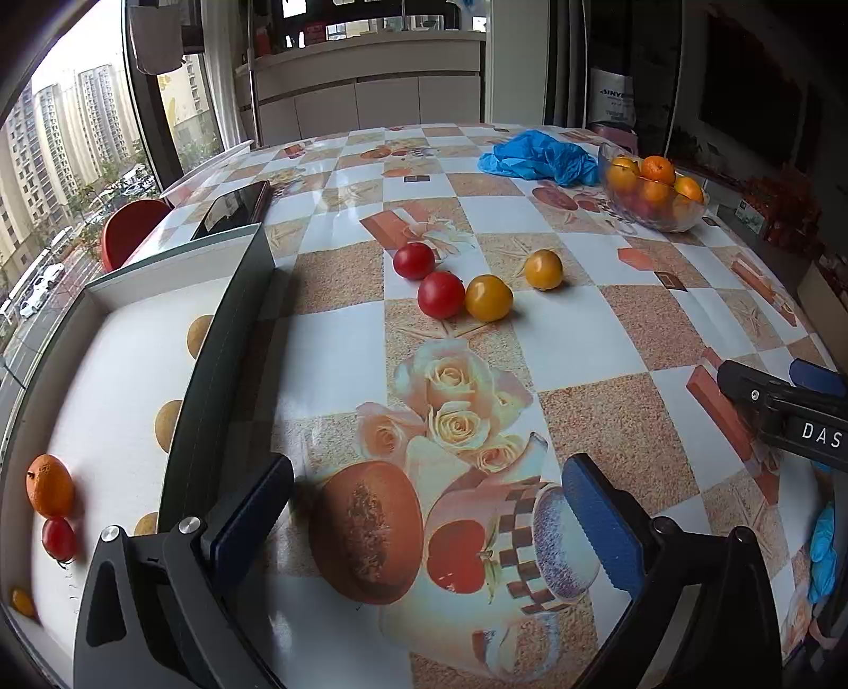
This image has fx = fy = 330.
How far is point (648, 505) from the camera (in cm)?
9.9
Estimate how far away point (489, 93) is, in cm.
107.5
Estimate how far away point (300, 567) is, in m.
0.093
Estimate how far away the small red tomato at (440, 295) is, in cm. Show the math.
Actual size ≈ 2.3 cm
Edge pixels: (440, 271), (440, 319)
Size in the image = 319 − 271 = 48 px
Distance from the camera = focal length × actual size / size in the image = 330 × 2.3 / 48 = 15.8 cm
